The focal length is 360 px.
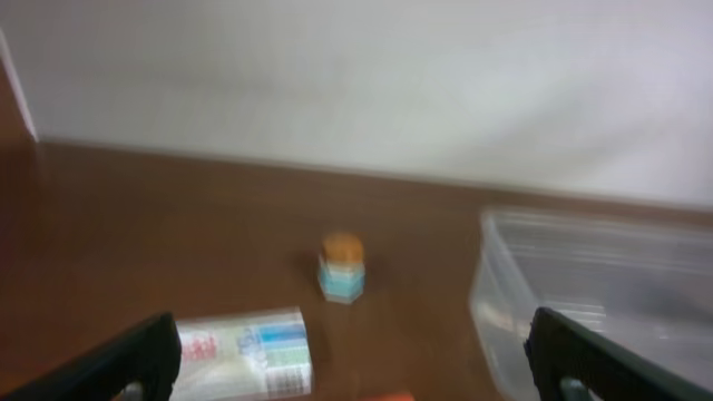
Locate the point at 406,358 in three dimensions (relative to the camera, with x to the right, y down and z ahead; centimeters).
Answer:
(4.1, 13.4, 31.0)

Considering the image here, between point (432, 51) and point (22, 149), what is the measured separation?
69.2cm

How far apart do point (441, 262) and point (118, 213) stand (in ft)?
1.355

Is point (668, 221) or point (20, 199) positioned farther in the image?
point (668, 221)

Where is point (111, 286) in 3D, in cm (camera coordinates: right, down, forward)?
(-23.9, 8.3, 34.8)

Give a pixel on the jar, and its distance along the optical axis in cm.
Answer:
(341, 267), 33.8 cm

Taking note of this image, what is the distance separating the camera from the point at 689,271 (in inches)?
13.34

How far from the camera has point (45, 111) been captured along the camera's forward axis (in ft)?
2.004

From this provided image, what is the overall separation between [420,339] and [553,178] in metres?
0.455

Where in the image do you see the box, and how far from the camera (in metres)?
(245, 354), 0.263 metres

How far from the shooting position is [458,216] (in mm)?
545

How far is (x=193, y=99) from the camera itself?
1.949ft

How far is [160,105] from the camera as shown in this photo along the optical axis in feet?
1.967

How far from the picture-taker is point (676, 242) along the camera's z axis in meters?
0.326

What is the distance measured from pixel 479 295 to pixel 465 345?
1.85 inches

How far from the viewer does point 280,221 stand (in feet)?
1.584

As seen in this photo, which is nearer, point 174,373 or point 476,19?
point 174,373

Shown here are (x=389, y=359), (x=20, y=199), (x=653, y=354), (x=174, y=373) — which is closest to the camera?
(x=174, y=373)

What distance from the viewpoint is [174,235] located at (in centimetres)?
43.2
